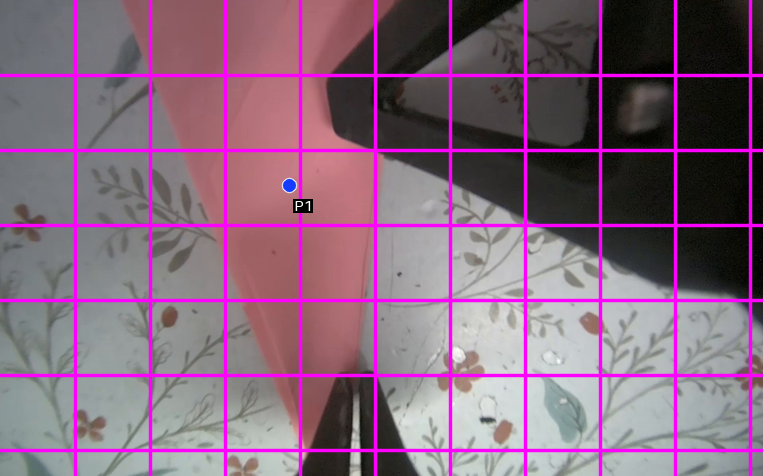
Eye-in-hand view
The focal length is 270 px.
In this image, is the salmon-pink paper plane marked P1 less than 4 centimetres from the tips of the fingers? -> No.
